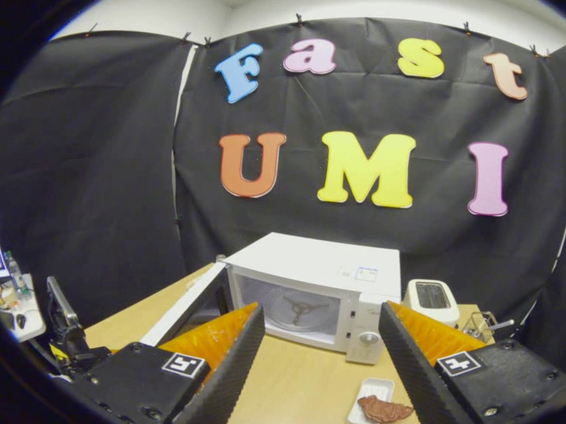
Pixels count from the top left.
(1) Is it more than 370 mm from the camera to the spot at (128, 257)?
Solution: yes
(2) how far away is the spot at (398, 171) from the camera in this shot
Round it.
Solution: 78 cm
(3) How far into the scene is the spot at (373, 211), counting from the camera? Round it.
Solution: 83 cm
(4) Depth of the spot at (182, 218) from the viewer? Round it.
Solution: 120 cm
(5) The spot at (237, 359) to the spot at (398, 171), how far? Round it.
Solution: 87 cm
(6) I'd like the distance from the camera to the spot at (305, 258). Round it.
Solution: 56 cm
